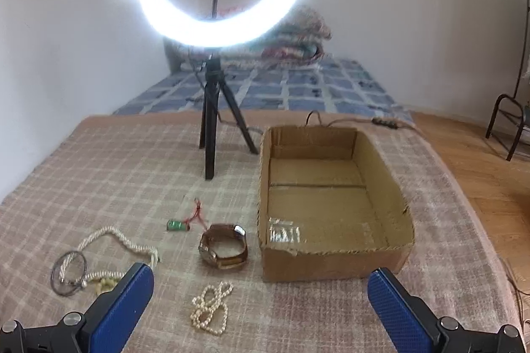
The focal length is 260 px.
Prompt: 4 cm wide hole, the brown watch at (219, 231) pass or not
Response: No

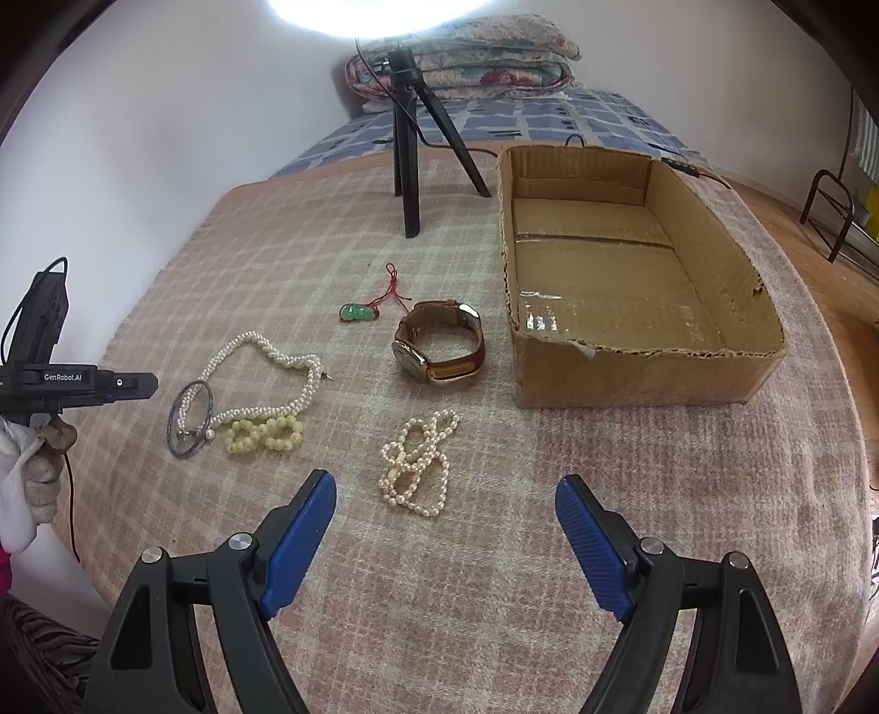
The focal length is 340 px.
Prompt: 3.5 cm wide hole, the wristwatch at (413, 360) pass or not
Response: No

